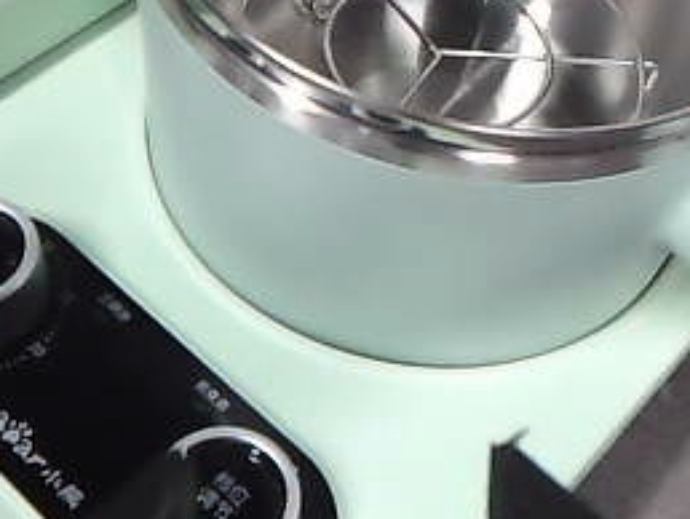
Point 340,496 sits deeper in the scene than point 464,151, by 51 mm.
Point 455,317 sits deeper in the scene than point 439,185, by 43 mm.
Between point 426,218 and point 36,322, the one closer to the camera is point 426,218.
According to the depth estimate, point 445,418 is 295 mm from the camera.
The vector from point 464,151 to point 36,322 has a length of 119 mm.
